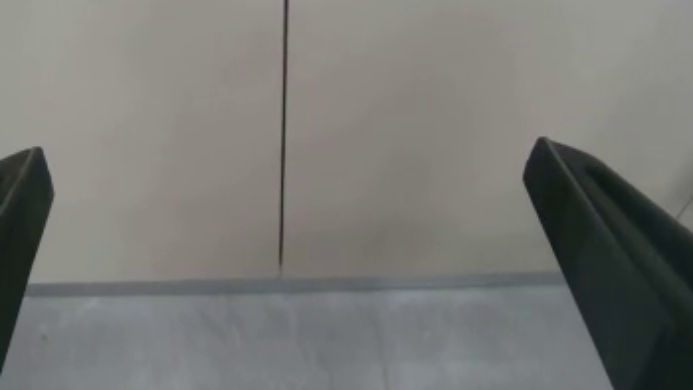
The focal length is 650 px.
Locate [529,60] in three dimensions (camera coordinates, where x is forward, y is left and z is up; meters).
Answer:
(0.487, -0.128, 0.096)

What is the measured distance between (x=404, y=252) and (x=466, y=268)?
77mm

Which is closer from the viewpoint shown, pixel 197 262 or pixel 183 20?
pixel 183 20

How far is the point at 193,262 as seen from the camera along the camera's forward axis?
0.621 metres

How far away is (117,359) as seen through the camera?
69.0cm

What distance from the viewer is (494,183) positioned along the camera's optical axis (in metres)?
0.591

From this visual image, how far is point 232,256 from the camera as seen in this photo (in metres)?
0.623

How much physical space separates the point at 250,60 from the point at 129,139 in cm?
12.2

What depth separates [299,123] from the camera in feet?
1.649

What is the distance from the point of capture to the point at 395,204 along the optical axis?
593mm

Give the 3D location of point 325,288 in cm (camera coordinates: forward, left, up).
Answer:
(77.4, 2.6, -11.0)

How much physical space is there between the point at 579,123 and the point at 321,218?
8.84 inches

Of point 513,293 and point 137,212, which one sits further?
point 513,293

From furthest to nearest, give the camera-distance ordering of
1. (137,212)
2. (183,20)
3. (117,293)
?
1. (117,293)
2. (137,212)
3. (183,20)

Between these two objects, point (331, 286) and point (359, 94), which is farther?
point (331, 286)

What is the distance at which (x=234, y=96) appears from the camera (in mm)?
473

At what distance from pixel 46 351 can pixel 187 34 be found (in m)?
0.444

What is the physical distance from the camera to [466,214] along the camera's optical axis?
2.035ft

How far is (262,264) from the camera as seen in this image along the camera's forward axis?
63.8cm

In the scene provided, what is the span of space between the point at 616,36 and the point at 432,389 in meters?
0.407

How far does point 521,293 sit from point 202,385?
389 mm

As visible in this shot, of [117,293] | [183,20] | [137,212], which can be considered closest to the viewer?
[183,20]

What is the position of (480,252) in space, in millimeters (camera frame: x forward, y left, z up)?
(669, -129, -56)
